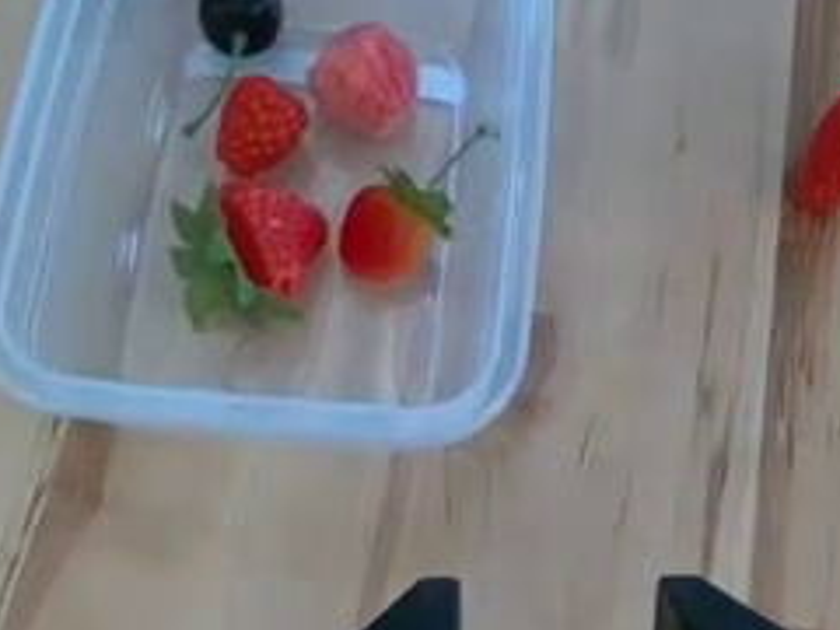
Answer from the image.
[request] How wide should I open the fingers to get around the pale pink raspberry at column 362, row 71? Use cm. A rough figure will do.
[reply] ~3cm
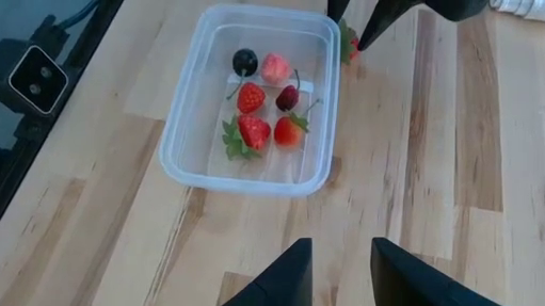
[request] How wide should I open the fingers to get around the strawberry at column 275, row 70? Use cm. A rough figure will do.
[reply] ~3cm
